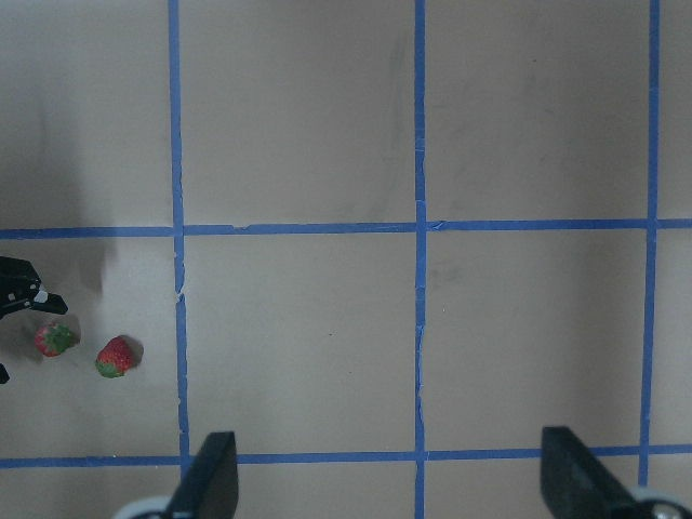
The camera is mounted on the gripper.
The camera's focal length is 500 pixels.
estimated depth of the small red green-capped strawberry at 54,337: 484 millimetres.
lateral correction for the small red green-capped strawberry at 54,337: Left.
